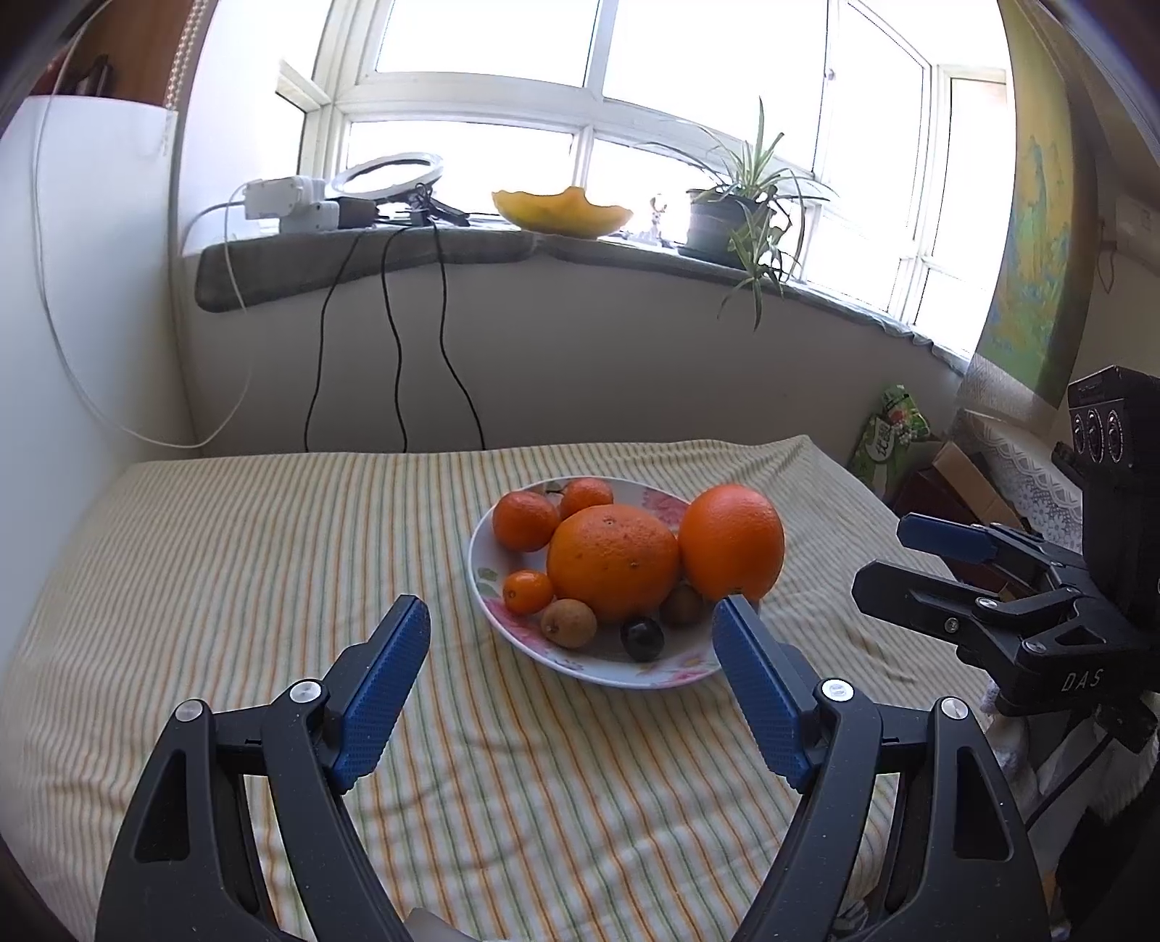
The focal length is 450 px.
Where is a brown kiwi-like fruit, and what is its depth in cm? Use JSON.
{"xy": [565, 622], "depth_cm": 20.7}
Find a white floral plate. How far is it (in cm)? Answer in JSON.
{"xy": [686, 662], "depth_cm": 20.9}
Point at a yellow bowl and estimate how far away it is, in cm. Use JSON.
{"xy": [562, 214], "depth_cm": 44.8}
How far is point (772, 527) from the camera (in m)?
0.222
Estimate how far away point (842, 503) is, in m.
0.405
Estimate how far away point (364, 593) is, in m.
0.246
